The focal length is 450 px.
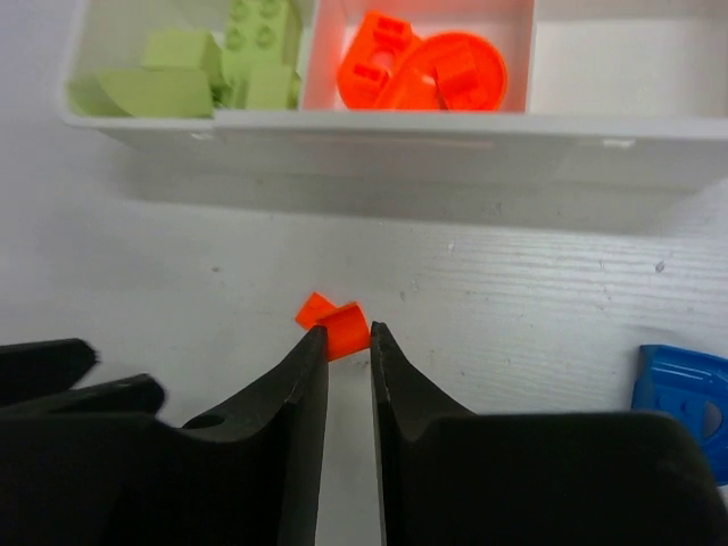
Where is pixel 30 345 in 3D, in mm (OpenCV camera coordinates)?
(-118, 24, 156)

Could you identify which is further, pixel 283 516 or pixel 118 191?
pixel 118 191

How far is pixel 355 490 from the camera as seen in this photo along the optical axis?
19.0 centimetres

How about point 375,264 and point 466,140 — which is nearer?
point 466,140

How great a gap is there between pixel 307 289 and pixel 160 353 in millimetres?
81

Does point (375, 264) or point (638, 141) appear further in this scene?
point (375, 264)

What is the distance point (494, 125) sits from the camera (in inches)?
5.43

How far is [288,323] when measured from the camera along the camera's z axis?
0.685 ft

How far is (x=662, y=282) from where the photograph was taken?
178mm

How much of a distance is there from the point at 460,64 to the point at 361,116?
0.067m

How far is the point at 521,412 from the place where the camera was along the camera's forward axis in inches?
7.14

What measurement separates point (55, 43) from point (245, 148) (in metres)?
0.186

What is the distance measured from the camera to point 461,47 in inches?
7.37

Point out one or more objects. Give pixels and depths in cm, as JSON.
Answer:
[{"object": "bright orange legos", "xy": [427, 74], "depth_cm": 18.9}, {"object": "lime green legos", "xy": [228, 63], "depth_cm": 21.4}, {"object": "small orange lego", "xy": [346, 330], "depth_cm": 14.8}, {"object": "white tray", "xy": [398, 148], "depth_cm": 16.5}]

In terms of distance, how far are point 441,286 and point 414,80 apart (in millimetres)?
88

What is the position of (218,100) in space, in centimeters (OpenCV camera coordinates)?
(-6.8, -8.1, 20.7)

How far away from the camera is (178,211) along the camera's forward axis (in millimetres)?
232

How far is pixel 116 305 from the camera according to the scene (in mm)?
230
